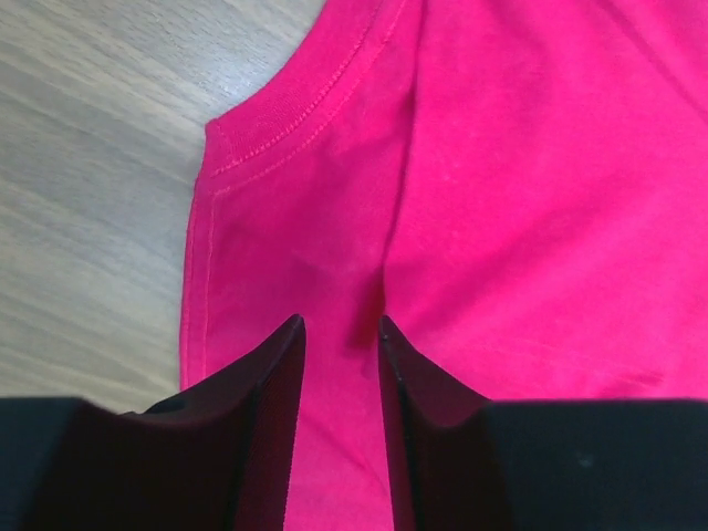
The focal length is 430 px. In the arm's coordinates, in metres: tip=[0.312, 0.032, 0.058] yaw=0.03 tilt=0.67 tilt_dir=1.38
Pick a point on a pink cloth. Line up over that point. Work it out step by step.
Pink cloth: pixel (476, 170)
Going straight down, the gripper lands at: (325, 292)
Gap right in the image ≈ 0.065 m
Gap up in the image ≈ 0.051 m
Image right, in the arm's axes = (cos(yaw), sin(yaw)) = (cos(0.03), sin(0.03)) = (1.000, 0.030)
Image up, in the arm's axes = (-sin(yaw), cos(yaw)) = (-0.030, 1.000)
Move = gap right × image right + gap up × image up = 0.065 × (1.000, 0.030) + 0.051 × (-0.030, 1.000) = (0.063, 0.053) m
Target = tip + move = (0.312, 0.032) + (0.063, 0.053) = (0.375, 0.085) m
Distance to move = √(0.063² + 0.053²) = 0.082 m
Lined up before moving (within 0.02 m)? 0.082 ≥ 0.02, so no
